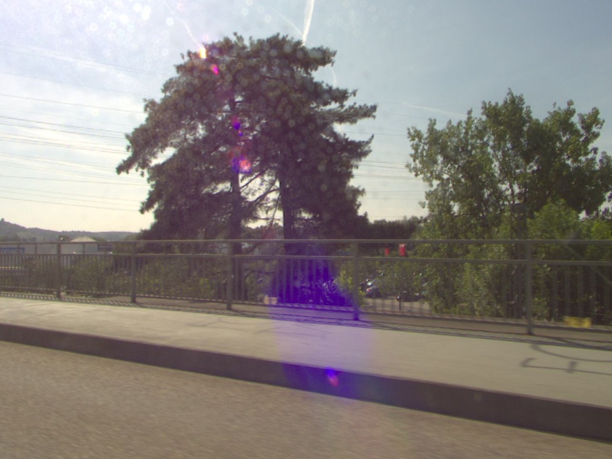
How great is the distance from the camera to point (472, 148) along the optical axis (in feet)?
136

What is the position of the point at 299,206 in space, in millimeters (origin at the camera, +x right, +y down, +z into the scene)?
(-244, -770, 18425)

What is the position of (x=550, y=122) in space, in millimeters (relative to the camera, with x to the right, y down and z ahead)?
(16984, -7142, 37991)

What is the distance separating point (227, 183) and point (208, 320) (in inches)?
420

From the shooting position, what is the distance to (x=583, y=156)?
3903cm

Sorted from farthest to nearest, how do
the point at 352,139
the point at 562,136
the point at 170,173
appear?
the point at 562,136 → the point at 352,139 → the point at 170,173

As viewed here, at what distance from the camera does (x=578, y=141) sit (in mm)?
36639

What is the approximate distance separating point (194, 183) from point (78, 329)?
883cm

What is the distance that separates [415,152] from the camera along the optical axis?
4378 cm

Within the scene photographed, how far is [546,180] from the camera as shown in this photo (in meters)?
37.9

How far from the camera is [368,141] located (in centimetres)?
2087

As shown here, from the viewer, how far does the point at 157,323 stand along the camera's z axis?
7836 mm

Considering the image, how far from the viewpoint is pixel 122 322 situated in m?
7.96

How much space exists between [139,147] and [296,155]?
5.14 meters

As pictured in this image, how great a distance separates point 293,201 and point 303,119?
169 inches

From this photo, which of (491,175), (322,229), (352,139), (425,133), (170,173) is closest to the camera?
(170,173)

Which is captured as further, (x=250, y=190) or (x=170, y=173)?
(x=250, y=190)

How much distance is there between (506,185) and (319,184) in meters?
32.9

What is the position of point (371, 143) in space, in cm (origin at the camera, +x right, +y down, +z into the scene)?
(256, -325, 2097)

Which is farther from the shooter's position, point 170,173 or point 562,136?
point 562,136

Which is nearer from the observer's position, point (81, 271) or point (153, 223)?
point (81, 271)

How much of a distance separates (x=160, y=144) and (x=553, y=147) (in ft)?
97.1

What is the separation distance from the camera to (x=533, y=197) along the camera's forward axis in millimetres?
40065
